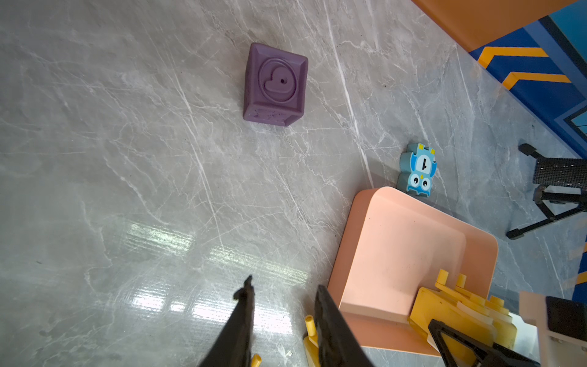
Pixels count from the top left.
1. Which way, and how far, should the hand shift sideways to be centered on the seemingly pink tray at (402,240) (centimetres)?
right by 18 cm
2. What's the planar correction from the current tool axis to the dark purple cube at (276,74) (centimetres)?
left by 1 cm, up by 8 cm
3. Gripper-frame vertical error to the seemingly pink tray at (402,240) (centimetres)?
down by 13 cm
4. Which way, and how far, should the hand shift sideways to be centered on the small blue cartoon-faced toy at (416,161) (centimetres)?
right by 19 cm
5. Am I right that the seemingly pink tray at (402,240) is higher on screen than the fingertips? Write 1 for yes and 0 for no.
1
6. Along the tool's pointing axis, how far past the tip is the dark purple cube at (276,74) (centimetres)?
15 cm
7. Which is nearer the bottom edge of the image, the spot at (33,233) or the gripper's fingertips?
the gripper's fingertips
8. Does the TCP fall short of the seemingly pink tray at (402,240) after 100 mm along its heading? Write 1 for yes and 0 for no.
1
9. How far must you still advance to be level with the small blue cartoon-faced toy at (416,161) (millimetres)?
217 mm
